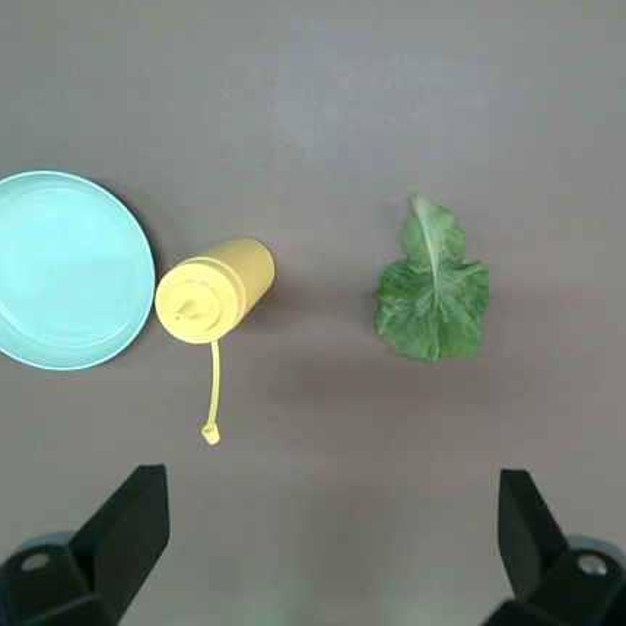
1. Relative to the TCP, is the green lettuce leaf off to the right?
Yep
2. Relative to the gripper's current aim, how far over and up or down is the yellow squeeze bottle (millimeters)?
left by 105, up by 23
3. Suppose you drive the end effector forward by 200mm. Would you still come up short of the yellow squeeze bottle?
Yep
4. how far till the fingertips are even with the green lettuce leaf
Use millimeters. Number only.
402
